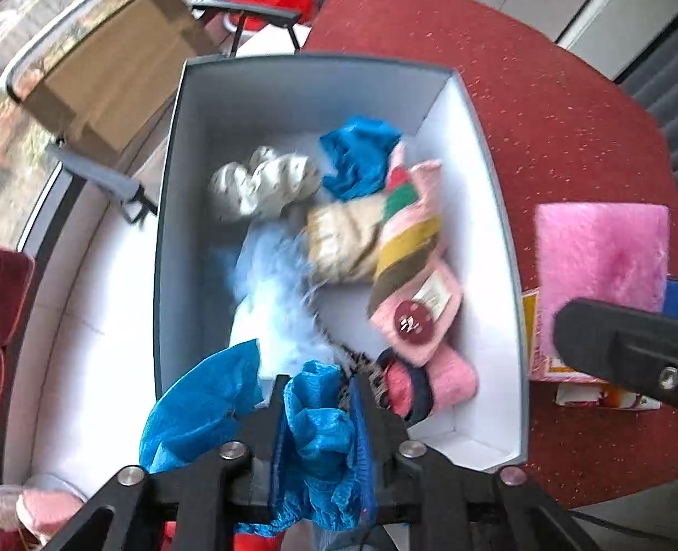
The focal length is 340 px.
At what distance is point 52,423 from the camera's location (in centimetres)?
60.5

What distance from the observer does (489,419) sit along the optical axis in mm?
183

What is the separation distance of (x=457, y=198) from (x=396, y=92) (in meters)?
0.09

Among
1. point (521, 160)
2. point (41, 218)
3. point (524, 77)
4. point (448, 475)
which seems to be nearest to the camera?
point (448, 475)

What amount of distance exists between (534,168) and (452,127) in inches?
6.43

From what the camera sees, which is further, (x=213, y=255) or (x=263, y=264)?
(x=213, y=255)

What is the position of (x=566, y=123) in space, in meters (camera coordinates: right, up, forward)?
(0.303, 0.207, 0.340)

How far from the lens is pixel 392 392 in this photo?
0.637 ft

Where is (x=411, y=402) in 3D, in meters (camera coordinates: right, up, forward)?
(0.044, -0.075, 0.187)

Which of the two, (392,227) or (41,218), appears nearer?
(392,227)

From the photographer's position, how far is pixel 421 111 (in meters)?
0.25

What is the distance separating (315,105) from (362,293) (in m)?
0.15

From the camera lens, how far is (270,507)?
0.195 ft

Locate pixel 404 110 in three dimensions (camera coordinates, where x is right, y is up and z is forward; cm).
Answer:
(5.3, 13.3, 24.5)

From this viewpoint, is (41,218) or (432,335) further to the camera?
(41,218)

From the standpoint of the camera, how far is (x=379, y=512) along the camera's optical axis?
0.06 meters

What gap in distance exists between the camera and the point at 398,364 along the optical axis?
199mm

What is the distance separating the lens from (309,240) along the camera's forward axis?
0.21m

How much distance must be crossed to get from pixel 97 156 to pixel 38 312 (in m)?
0.45

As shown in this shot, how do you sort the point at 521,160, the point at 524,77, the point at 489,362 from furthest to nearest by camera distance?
the point at 524,77 → the point at 521,160 → the point at 489,362

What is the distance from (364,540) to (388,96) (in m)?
0.55

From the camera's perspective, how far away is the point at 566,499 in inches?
9.17

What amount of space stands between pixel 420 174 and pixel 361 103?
9.3 centimetres
